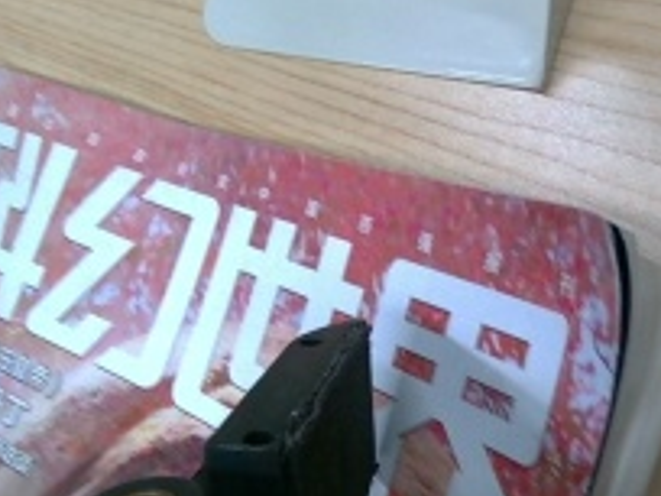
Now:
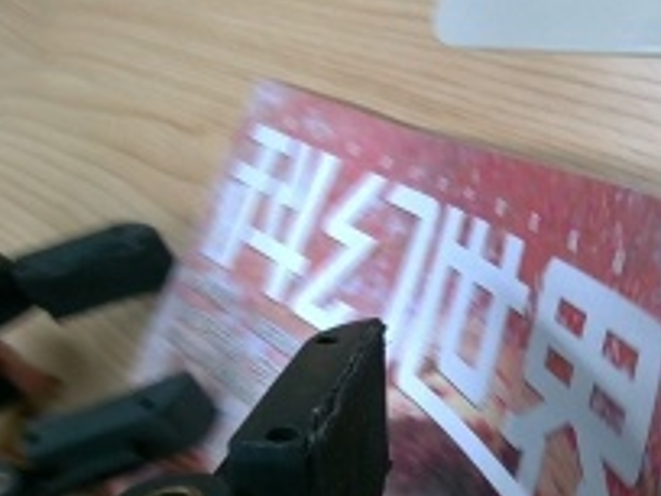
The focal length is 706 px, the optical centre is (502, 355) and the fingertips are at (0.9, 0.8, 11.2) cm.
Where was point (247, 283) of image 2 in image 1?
out of view
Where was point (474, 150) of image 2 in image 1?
[267, 148]
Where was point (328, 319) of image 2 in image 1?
[74, 335]
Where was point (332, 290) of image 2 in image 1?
[78, 302]
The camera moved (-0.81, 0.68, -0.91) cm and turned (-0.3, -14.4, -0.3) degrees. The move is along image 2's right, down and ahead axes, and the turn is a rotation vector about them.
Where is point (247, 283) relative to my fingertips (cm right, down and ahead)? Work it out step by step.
In image 1: out of view, so can't triangulate
Estimated depth ~ 19.1 cm
Right of the camera = (x - centre x) * depth / focal length = (247 - 502) * 19.1 / 706 = -6.9 cm
Down from the camera = (y - centre y) * depth / focal length = (283 - 355) * 19.1 / 706 = -1.9 cm
Offset = (right, down, depth) - fingertips = (-6.9, -1.9, 19.1) - (0.9, 0.8, 11.2) = (-7.8, -2.7, 7.9) cm
Between the fingers? no
